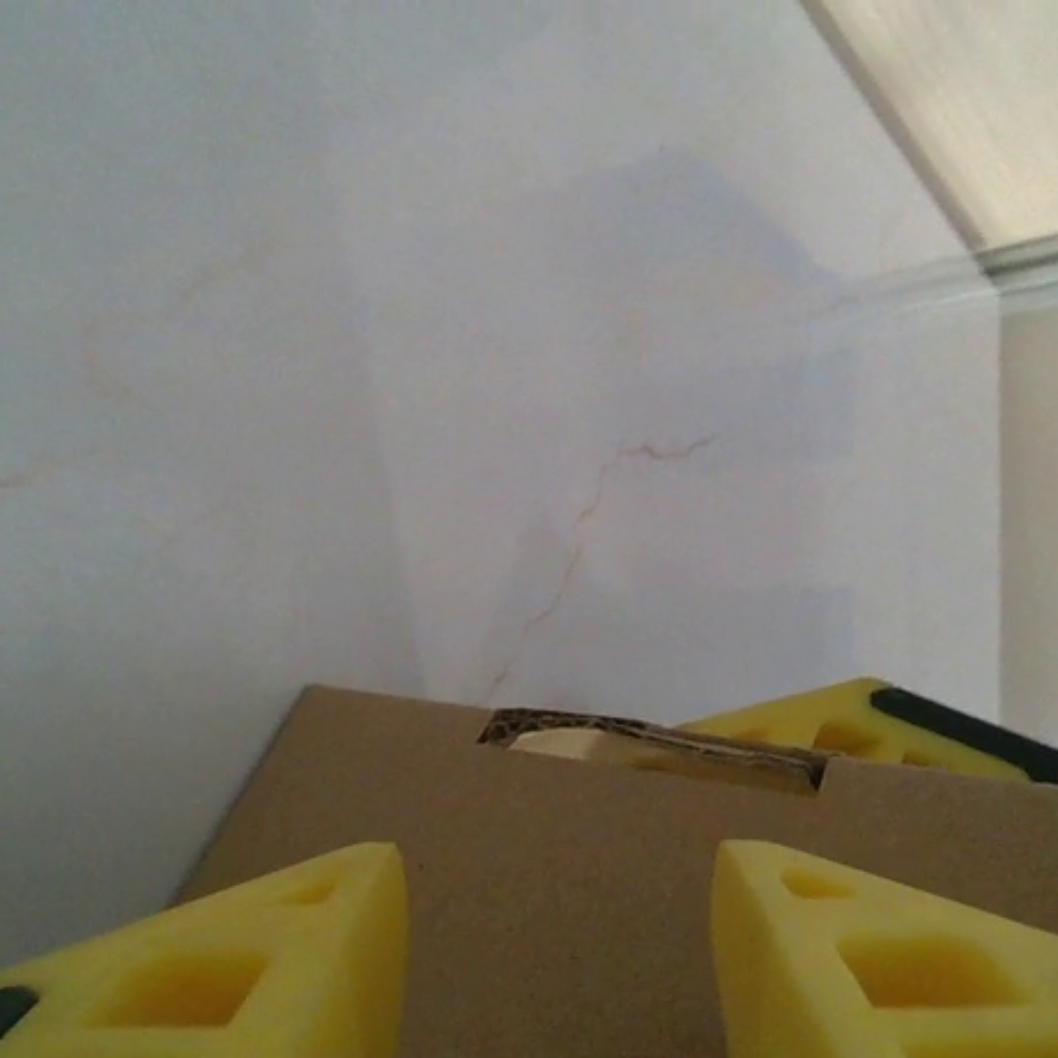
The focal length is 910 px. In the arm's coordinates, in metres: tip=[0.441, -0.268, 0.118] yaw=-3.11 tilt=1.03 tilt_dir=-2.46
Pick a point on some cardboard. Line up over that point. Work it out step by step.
Cardboard: at (560, 875)
Where the gripper would land: (103, 796)
Offset right in the picture: about 0.026 m
Offset up in the picture: about -0.007 m
Picture right, in the arm's axes = (cos(yaw), sin(yaw)) = (cos(-3.11), sin(-3.11)) = (-1.000, -0.032)
Picture up, in the arm's axes = (-sin(yaw), cos(yaw)) = (0.032, -1.000)
Move = offset right * picture right + offset up * picture up = 0.026 * (-1.000, -0.032) + (-0.007) * (0.032, -1.000) = (-0.026, 0.006) m
Goal = tip + move = (0.441, -0.268) + (-0.026, 0.006) = (0.415, -0.262) m
Length of the move = sqrt((-0.026)^2 + 0.006^2) = 0.027 m
Lined up before the move (within 0.02 m)? 0.027 >= 0.02, so no
